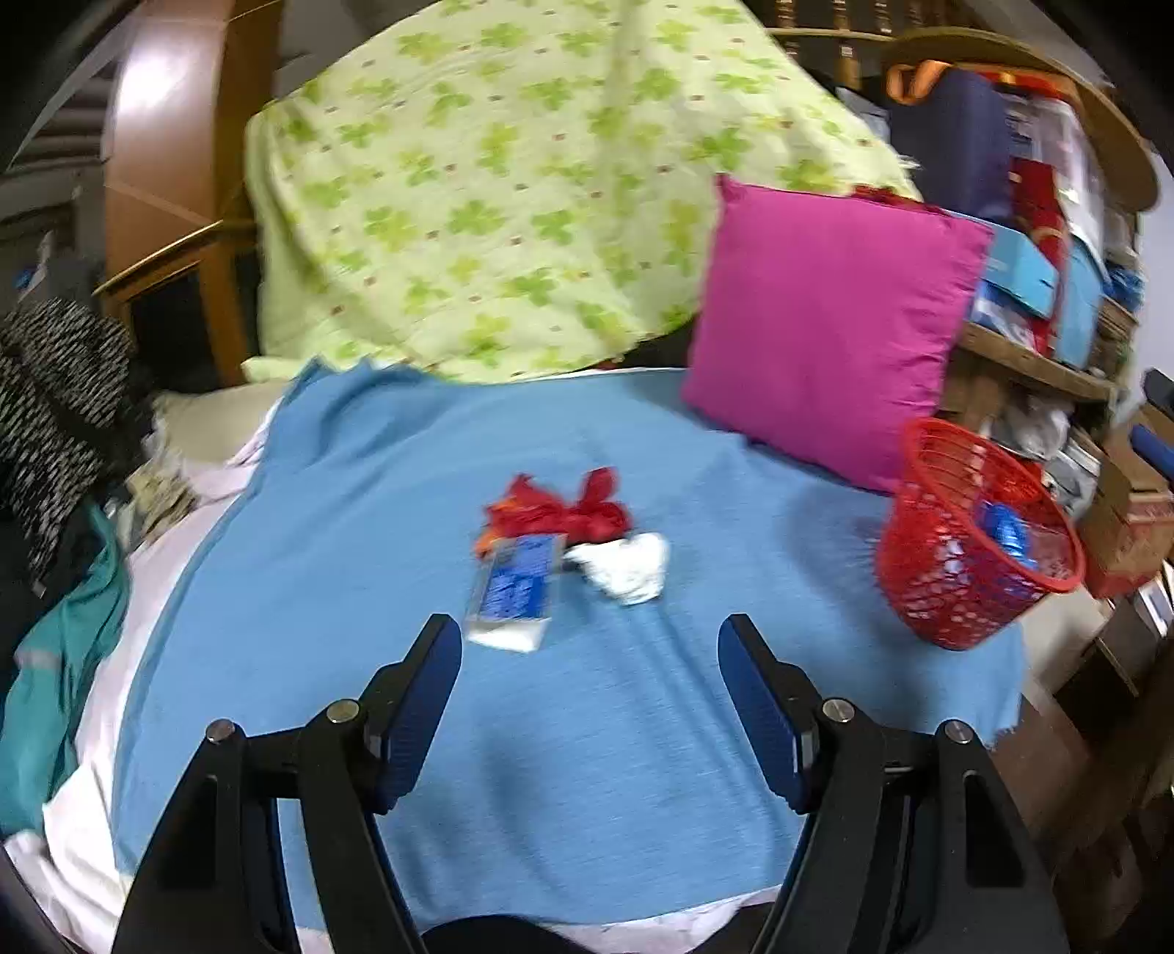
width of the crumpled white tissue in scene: 7 cm
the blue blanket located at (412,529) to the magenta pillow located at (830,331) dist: 51 cm
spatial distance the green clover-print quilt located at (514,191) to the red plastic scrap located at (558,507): 88 cm
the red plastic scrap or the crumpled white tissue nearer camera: The crumpled white tissue
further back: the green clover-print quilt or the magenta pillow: The green clover-print quilt
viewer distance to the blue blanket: 45 cm
